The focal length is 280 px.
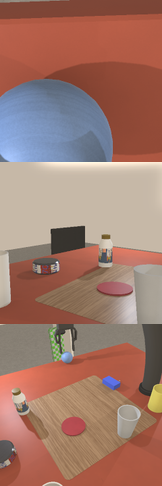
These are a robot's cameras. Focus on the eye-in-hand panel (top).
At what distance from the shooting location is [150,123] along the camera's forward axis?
0.564ft

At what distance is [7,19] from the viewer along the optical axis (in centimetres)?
13.2

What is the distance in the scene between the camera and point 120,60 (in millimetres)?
146

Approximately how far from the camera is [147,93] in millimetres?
159

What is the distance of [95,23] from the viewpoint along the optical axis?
13.4cm

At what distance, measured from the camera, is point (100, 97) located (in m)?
0.160

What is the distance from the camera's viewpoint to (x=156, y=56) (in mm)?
145
